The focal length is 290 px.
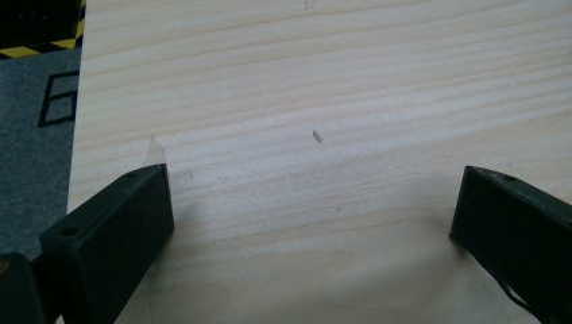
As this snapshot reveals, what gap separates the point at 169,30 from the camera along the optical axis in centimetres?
14.1

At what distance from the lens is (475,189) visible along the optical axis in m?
0.074

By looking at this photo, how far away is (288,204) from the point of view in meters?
0.102

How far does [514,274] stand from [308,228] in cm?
5.5

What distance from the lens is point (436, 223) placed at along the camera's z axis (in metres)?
0.098

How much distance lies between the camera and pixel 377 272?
9.2 centimetres

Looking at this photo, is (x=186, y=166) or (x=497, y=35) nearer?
(x=186, y=166)

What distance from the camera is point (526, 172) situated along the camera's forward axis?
0.106 metres

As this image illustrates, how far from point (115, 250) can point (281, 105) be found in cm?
7.8

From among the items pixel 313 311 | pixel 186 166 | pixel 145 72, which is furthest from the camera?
pixel 145 72

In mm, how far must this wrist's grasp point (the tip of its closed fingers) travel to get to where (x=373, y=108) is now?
39

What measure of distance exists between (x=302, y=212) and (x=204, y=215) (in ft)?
0.111

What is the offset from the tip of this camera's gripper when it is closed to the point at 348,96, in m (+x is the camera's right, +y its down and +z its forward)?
(0.016, -0.035, 0.008)

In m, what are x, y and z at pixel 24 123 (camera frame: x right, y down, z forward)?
(-0.771, -0.114, 0.858)

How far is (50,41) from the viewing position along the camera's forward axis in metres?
1.001

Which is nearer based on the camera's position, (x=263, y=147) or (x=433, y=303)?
(x=433, y=303)

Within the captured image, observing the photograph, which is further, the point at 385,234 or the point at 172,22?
the point at 172,22

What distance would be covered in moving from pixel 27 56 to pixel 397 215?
1.322 metres

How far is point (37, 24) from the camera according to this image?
103.1cm

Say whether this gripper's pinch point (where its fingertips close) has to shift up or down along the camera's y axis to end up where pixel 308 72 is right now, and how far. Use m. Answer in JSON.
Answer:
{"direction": "up", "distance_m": 0.047}

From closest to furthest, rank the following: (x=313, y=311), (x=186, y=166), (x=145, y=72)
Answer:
(x=313, y=311), (x=186, y=166), (x=145, y=72)

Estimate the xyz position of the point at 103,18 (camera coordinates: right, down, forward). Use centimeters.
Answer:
(-9.2, -7.3, 14.6)

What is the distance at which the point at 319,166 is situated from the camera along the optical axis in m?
0.108

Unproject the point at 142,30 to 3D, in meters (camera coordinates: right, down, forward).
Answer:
(-0.070, -0.064, 0.142)

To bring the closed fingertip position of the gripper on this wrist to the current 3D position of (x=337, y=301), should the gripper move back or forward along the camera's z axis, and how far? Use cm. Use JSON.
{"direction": "back", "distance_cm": 2.5}

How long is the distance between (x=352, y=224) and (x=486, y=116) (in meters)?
0.072

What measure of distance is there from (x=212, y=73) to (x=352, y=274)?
9.9 cm
